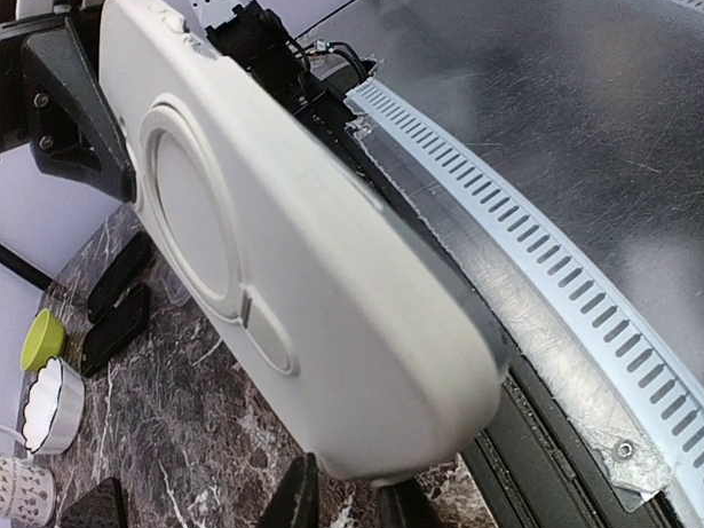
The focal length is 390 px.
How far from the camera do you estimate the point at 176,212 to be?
0.092m

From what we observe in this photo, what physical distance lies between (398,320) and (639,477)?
191mm

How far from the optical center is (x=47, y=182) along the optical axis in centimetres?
66.0

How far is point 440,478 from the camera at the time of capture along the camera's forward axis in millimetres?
191

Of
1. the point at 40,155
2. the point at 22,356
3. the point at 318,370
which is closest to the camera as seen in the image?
the point at 318,370

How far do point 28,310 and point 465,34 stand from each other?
103.1 centimetres

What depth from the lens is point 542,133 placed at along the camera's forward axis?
0.901 ft

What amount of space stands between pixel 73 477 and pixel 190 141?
496mm

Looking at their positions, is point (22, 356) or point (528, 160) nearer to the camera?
point (528, 160)

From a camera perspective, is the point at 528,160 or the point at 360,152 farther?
the point at 360,152

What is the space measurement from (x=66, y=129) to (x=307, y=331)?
0.476ft

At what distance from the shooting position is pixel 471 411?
1.83 inches

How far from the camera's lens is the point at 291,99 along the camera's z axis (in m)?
0.506

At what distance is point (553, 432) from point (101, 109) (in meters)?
0.243

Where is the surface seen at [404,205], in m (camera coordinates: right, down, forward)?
(0.042, -0.046, 0.307)

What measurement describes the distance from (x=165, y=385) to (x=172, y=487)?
0.339 ft

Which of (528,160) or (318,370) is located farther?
(528,160)

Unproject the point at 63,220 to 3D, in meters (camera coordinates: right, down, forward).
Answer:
(-0.666, -0.100, 0.734)

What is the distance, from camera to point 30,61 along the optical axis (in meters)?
0.096

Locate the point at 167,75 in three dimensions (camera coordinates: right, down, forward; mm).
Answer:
(-38, -39, 69)

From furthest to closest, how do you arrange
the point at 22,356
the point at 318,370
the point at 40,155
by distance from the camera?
the point at 22,356 > the point at 40,155 > the point at 318,370

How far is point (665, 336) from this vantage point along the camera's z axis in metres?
0.164

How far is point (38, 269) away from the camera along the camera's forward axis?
782 mm
